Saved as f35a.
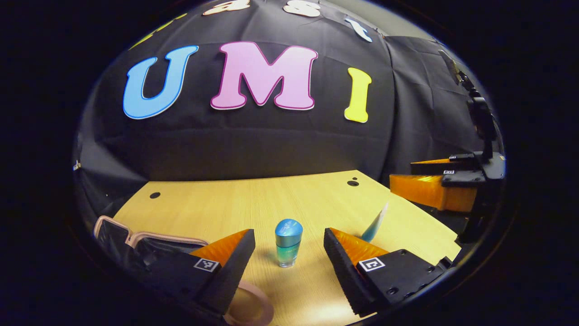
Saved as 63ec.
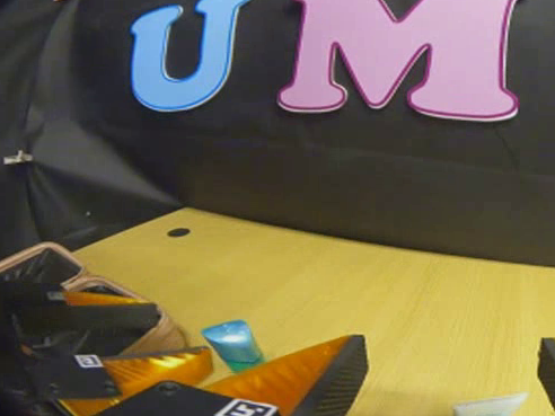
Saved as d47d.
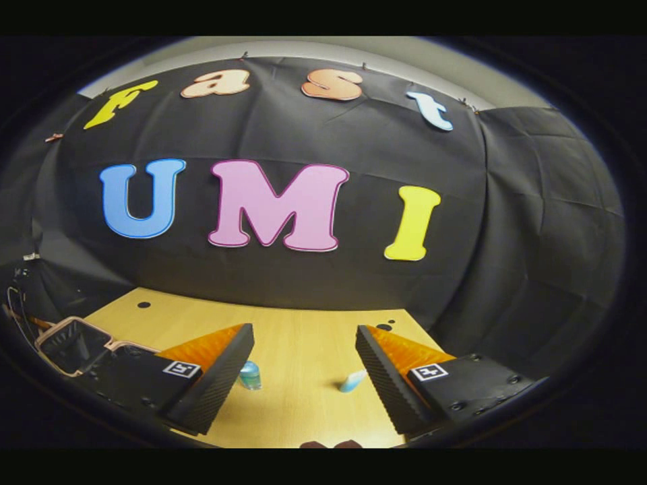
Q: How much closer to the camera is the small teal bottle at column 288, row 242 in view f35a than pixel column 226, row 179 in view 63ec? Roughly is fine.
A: 23 inches
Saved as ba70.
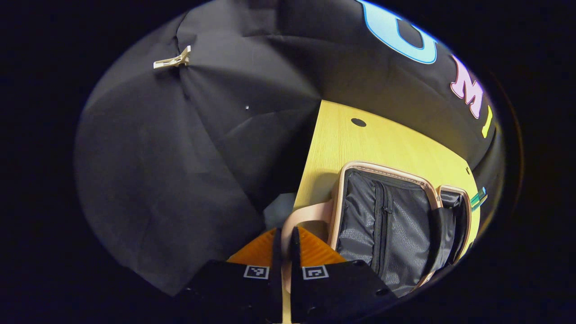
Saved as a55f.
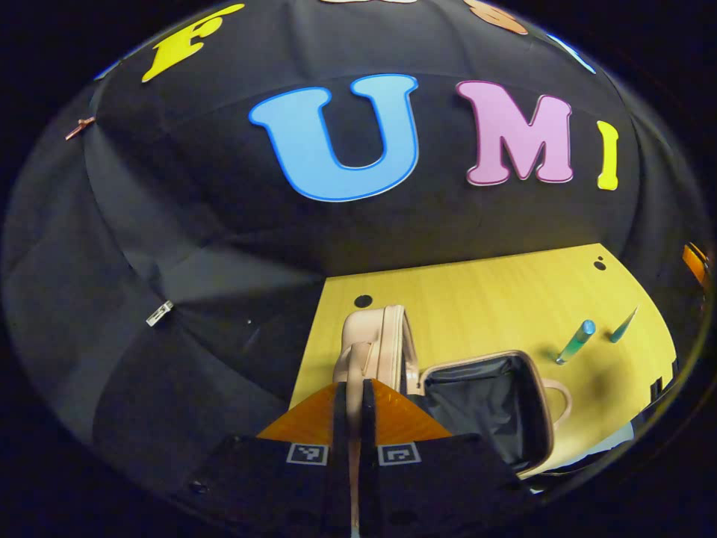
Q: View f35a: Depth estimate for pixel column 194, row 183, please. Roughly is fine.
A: approximately 20 inches
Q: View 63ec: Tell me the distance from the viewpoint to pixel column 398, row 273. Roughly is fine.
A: approximately 20 inches
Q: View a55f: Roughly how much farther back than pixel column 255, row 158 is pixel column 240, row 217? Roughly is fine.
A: approximately 4 inches
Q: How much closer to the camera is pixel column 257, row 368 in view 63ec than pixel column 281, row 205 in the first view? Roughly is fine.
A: 13 inches
